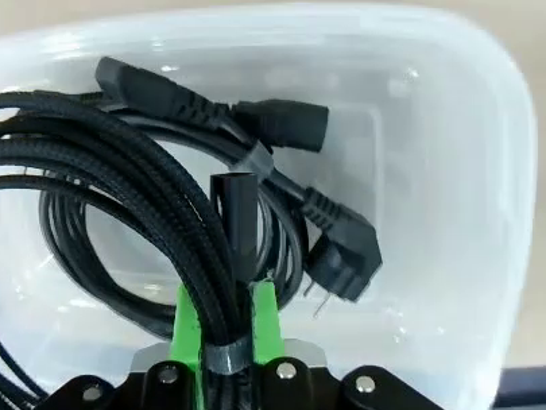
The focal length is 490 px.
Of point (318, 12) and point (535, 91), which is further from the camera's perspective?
point (535, 91)

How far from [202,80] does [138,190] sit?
0.156 meters

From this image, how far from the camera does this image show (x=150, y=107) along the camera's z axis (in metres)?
0.190

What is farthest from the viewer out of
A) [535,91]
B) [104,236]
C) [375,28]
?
[104,236]

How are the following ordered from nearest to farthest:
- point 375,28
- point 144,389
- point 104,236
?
point 144,389 < point 375,28 < point 104,236

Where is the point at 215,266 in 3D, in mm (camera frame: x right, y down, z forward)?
(-15, 16, 128)

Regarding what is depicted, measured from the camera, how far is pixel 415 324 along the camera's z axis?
0.292 metres

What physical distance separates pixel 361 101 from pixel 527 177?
121mm

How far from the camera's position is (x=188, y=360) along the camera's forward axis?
0.112 meters

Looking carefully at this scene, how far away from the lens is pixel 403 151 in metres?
0.253

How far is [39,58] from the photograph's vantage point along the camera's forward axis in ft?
0.549

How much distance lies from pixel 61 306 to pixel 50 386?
77 mm

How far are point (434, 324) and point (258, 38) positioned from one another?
218 millimetres

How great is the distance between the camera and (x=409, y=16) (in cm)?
14.1

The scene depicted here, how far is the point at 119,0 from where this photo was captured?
0.258 meters

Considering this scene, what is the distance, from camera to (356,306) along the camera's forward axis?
0.966 feet

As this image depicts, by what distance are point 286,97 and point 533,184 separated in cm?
14.6

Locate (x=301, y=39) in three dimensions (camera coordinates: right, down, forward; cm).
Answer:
(1.0, -5.4, 15.4)

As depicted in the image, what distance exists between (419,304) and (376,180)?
87 millimetres

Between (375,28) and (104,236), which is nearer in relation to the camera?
(375,28)

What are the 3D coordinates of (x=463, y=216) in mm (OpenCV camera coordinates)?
(110, 7, 268)

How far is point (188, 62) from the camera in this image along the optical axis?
10.20 inches
